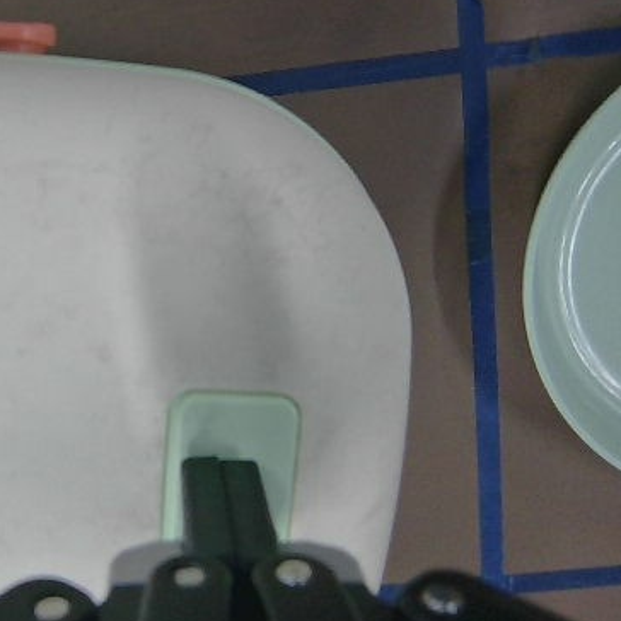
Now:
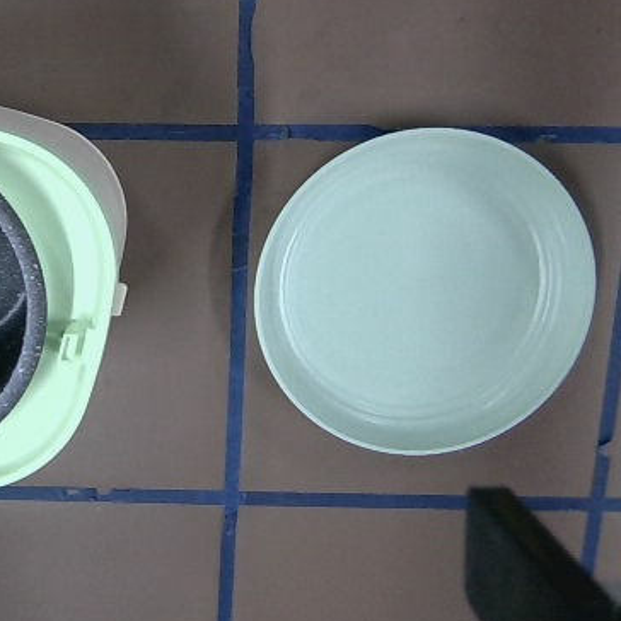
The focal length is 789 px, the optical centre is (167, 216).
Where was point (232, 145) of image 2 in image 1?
[455, 80]
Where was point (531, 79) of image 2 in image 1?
out of view
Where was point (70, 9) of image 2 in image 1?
out of view
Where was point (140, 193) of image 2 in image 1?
hidden
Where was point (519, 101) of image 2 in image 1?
out of view
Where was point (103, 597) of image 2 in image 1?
out of view
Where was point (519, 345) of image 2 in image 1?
out of view
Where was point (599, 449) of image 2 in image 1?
out of view
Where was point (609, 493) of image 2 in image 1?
out of view
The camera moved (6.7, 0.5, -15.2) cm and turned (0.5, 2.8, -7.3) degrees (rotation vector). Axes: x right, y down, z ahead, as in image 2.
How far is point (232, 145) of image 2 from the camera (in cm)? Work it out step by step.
Match in image 1: (455, 80)
Lens distortion: small
Without the rotation = (455, 80) rotated by (-0.5, -2.8, 7.3) degrees = (426, 124)
Disparity in x = 426 - 232 = 194 px
Pixels from centre = 426 - 167 = 259 px
Depth = (focal length * move right - pixels from centre * move ahead) / disparity = (789 * 6.7 - 259 * (-15.2)) / 194 = (5286.3 - (-3936.8)) / 194 = 9223.1 / 194 = 47.5 cm
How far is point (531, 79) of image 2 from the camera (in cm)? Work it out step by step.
Match in image 1: out of view, so can't triangulate
Depth by eye ≈ 46.4 cm
